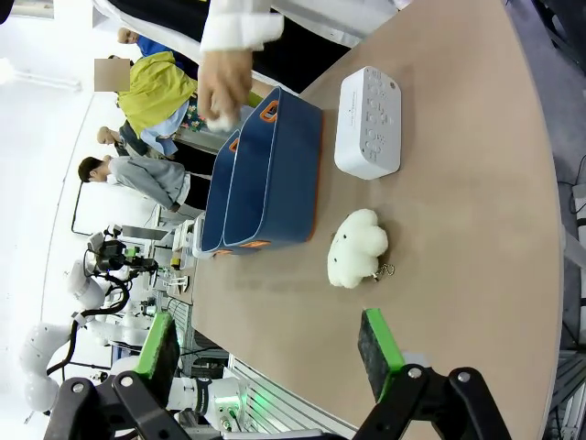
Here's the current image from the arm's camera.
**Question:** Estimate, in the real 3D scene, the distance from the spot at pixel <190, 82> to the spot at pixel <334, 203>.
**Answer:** Approx. 67.1in

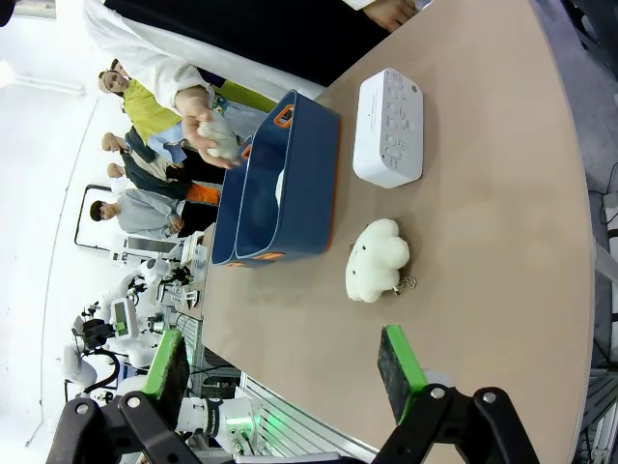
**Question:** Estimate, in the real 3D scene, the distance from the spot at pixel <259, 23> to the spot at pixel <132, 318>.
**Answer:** Approx. 36.6in

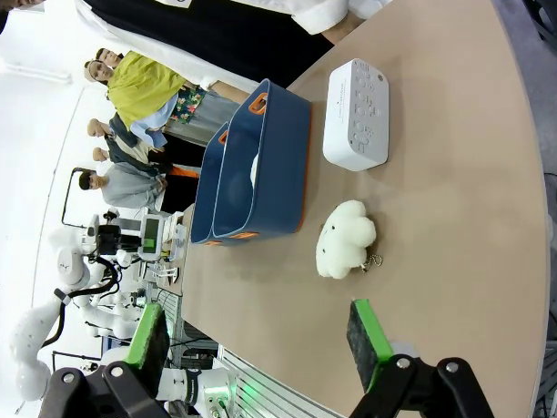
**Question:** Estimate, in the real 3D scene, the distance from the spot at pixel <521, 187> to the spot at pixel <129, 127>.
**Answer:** Approx. 89.8in

